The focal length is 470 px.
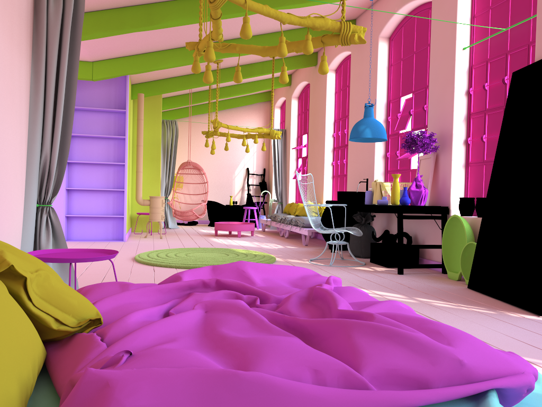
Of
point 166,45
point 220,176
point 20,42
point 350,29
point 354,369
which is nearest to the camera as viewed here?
point 354,369

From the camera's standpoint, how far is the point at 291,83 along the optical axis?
489 inches

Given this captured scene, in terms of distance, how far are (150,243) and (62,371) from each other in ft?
22.6

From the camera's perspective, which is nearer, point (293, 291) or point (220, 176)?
point (293, 291)

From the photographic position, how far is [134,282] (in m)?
4.62

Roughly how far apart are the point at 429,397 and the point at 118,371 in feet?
2.91

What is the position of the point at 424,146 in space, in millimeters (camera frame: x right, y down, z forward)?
(1894, -768, 5782)

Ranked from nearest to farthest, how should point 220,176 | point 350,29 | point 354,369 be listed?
1. point 354,369
2. point 350,29
3. point 220,176

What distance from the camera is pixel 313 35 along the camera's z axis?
27.2 feet

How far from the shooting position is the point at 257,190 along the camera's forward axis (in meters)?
14.5

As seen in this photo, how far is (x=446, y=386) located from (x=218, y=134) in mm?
8969

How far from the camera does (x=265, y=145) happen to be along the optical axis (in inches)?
573

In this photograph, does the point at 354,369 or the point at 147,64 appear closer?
the point at 354,369

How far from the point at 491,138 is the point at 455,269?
1.55 meters

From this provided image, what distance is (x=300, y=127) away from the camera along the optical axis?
12311 mm

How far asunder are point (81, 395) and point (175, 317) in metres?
0.62

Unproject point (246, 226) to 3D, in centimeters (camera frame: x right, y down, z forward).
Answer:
(-52, 36, 991)

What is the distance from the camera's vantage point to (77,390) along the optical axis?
1156 mm

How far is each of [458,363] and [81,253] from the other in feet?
9.09

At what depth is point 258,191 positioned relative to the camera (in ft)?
47.8

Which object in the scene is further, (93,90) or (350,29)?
(93,90)

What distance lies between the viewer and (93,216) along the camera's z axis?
8.26 meters

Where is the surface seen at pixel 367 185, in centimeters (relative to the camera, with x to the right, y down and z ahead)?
(149, -37, 726)
